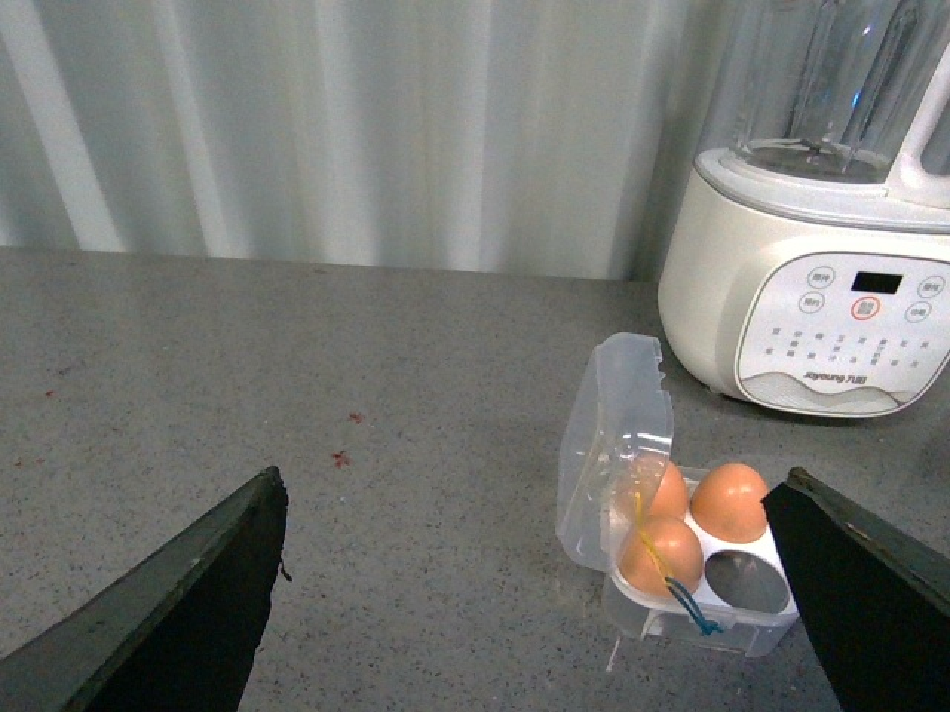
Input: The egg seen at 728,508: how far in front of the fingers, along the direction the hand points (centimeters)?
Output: About 15.9 cm.
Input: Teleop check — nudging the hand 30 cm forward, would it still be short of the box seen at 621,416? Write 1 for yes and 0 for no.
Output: 0
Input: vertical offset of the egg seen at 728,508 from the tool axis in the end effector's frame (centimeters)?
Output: Down: 15.7 cm.
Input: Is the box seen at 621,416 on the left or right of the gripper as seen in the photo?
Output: Right.
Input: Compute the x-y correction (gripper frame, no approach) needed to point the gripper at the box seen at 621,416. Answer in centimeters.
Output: Right: 5.4 cm, down: 7.5 cm.
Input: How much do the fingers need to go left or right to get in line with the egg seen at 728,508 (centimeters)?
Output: Right: 12.8 cm.
